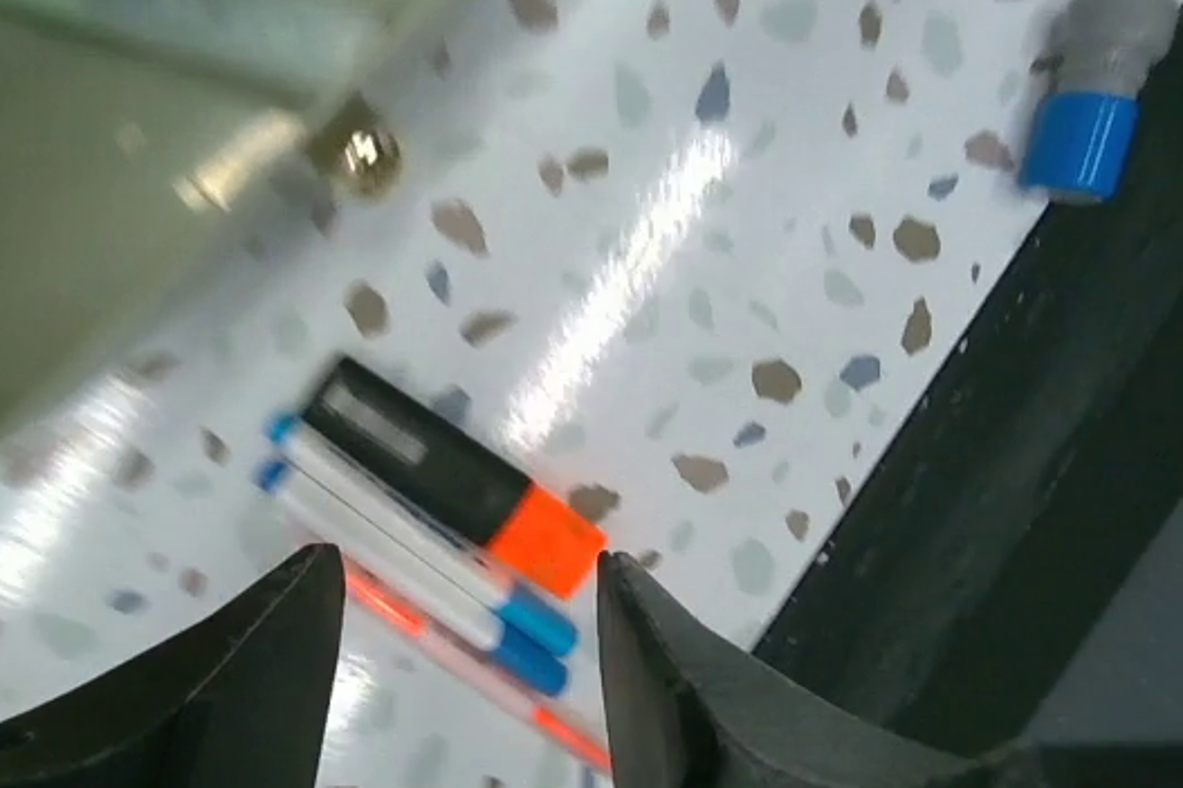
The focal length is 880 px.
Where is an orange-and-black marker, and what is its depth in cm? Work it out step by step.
Location: (434, 465)
Edges: (429, 517), (479, 442)
Size in pixels = √((479 - 429)² + (517 - 442)²) = 90 px
Real size ≈ 2.8 cm
Distance = focal length · real size / size in pixels = 880 · 2.8 / 90 = 27.4 cm
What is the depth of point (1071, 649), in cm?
32.9
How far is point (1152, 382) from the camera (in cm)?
32.2
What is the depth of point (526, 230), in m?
0.28
